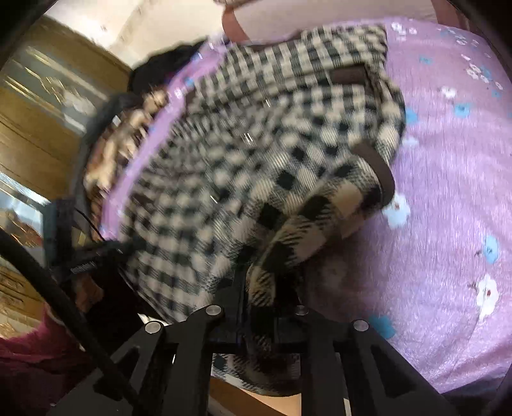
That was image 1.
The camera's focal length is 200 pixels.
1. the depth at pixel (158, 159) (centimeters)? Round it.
36
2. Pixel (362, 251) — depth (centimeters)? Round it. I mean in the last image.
12
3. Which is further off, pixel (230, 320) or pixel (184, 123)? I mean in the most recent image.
pixel (184, 123)
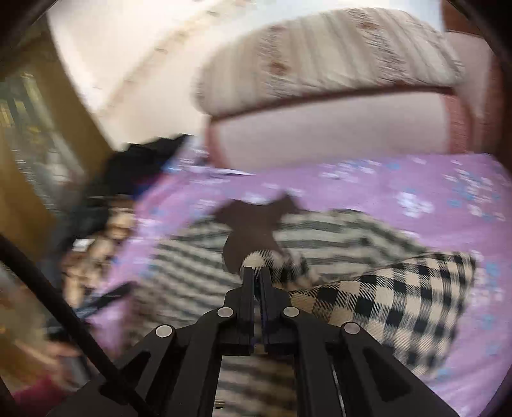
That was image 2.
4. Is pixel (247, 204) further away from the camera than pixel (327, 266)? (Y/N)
Y.
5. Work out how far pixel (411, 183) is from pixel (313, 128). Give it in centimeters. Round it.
25
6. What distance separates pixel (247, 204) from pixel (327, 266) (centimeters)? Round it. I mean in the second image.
20
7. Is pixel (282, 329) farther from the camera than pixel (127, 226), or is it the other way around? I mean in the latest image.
pixel (127, 226)
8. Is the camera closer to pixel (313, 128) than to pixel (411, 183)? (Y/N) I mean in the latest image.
N.
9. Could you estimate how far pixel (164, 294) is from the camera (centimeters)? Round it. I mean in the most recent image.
31
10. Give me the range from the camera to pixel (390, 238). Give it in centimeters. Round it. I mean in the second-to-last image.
11
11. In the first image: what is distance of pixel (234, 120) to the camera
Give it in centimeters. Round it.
25
